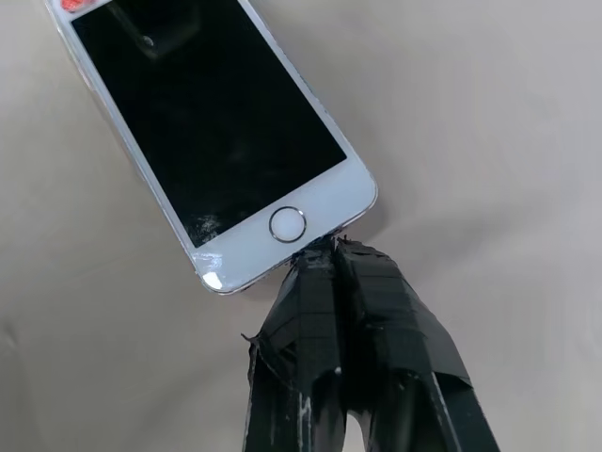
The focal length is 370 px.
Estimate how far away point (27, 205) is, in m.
0.12
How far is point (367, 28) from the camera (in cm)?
13.3
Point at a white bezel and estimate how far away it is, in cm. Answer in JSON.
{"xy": [241, 254], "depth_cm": 10.0}
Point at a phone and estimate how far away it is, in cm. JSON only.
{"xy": [254, 174], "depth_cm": 10.3}
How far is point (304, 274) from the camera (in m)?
0.08
